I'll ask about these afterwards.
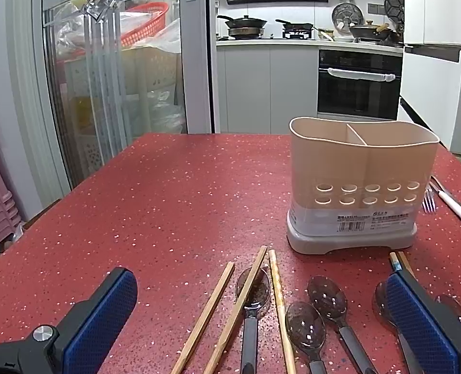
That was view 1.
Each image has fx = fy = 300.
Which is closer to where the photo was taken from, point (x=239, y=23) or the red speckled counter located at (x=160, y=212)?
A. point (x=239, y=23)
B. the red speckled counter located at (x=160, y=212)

B.

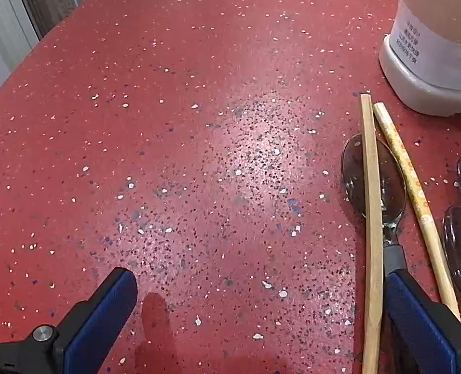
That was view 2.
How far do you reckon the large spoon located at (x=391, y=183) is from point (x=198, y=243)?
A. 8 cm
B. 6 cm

A.

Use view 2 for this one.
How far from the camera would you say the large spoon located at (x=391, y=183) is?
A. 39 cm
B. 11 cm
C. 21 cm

B.

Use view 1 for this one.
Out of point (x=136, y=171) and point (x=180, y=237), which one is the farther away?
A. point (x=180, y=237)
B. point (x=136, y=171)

B.

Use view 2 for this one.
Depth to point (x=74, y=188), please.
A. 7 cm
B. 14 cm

B.

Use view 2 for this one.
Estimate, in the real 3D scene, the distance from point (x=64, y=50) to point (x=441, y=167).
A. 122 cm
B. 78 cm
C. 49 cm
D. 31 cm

D.

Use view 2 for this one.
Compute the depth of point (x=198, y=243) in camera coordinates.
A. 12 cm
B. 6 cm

A.

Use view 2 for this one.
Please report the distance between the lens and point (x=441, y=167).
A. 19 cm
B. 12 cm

B.

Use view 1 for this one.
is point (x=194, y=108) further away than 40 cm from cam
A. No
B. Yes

B.

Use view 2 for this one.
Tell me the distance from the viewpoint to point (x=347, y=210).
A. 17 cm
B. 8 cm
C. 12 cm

C.

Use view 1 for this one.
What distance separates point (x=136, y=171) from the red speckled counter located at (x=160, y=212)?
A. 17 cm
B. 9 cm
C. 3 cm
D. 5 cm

A.

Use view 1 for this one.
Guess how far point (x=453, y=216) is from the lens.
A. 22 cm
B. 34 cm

B.

